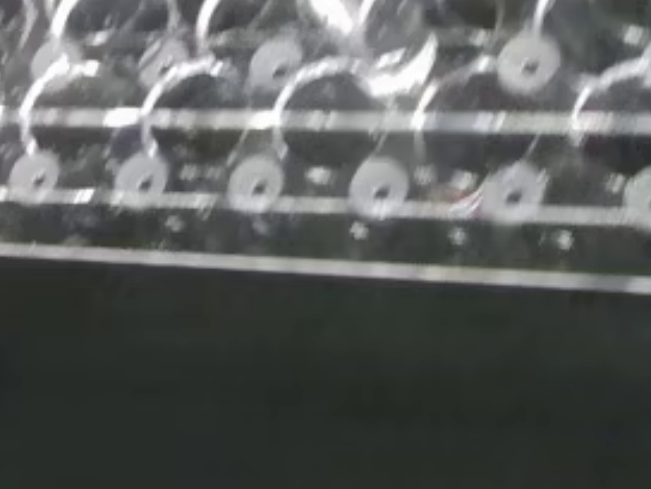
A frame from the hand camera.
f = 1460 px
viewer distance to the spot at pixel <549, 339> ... 0.253m
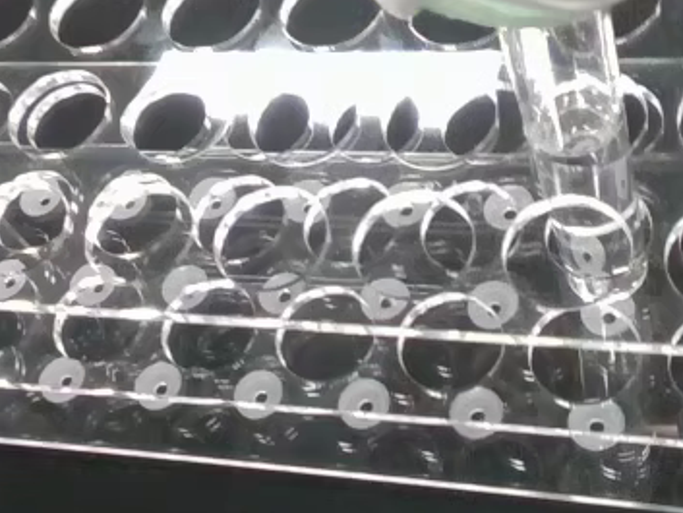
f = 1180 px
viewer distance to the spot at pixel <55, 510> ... 0.254m
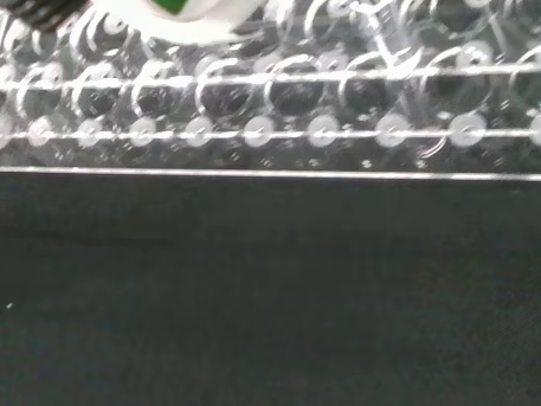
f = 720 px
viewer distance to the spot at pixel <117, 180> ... 0.276m
